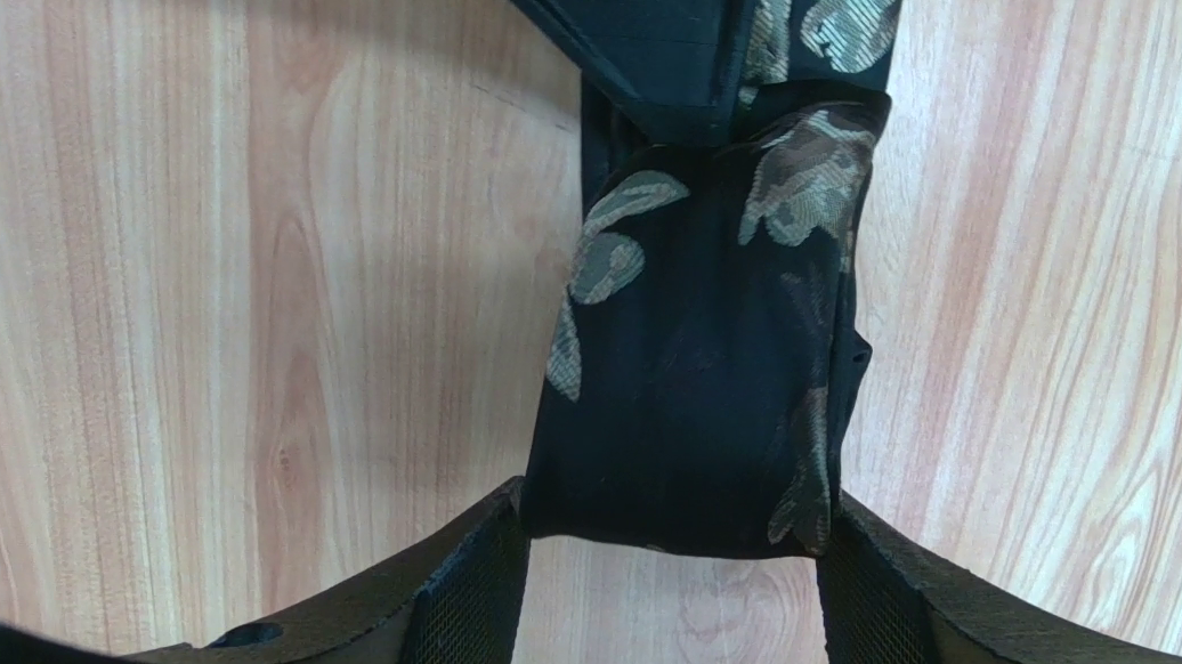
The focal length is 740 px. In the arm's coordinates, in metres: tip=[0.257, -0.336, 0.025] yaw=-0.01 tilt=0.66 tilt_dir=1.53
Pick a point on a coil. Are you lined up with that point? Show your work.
Coil: at (698, 365)
Going straight down, the gripper lands at: (671, 501)
Gap right in the picture ≈ 0.003 m
Gap up in the picture ≈ 0.032 m
Picture right, in the arm's axes = (cos(yaw), sin(yaw)) = (cos(-0.01), sin(-0.01)) = (1.000, -0.010)
Picture up, in the arm's axes = (-sin(yaw), cos(yaw)) = (0.010, 1.000)
Move = gap right × picture right + gap up × picture up = 0.003 × (1.000, -0.010) + 0.032 × (0.010, 1.000) = (0.003, 0.032) m
Target = tip + move = (0.257, -0.336) + (0.003, 0.032) = (0.260, -0.304) m
Distance to move = √(0.003² + 0.032²) = 0.032 m
Lined up (within 0.02 m)? 0.032 ≥ 0.02, so no
